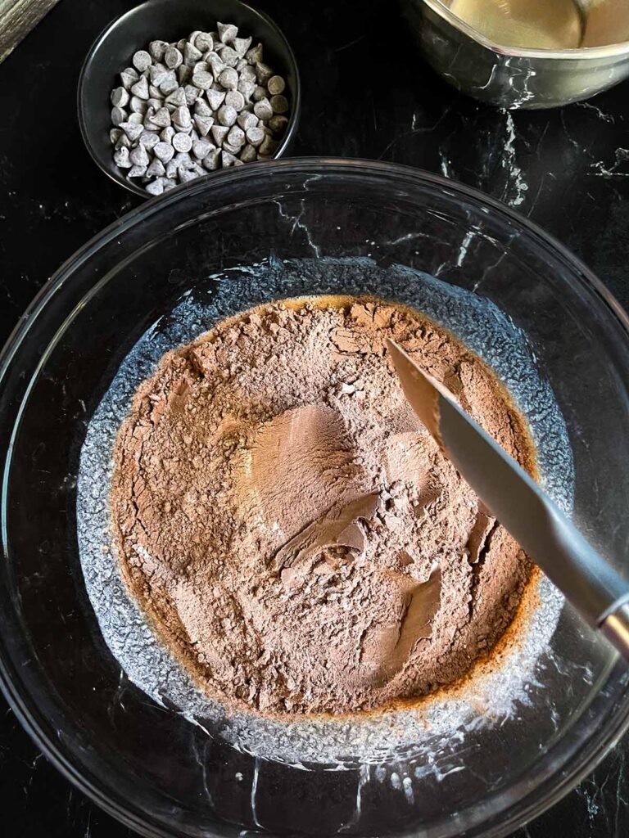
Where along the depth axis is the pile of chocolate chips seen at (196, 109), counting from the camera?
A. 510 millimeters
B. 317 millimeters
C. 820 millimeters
A
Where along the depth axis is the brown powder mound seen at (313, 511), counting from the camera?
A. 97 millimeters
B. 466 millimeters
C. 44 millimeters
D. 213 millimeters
B
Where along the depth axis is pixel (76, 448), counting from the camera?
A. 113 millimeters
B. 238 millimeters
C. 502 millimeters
C
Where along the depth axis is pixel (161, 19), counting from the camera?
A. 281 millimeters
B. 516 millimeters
B
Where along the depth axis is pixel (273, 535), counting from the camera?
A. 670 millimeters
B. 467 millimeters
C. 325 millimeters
B
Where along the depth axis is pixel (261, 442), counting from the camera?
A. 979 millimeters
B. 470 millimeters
B
